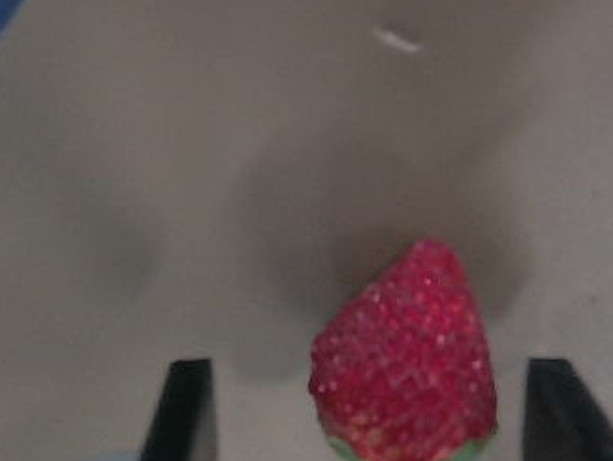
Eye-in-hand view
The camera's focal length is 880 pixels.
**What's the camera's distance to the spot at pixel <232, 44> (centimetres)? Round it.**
About 13cm

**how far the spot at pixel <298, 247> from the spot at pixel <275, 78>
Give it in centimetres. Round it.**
About 3cm

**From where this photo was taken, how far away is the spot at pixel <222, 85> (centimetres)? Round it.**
About 13cm

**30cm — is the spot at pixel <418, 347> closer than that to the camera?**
Yes

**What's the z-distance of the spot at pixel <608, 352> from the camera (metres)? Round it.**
About 0.16m

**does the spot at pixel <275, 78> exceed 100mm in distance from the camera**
Yes

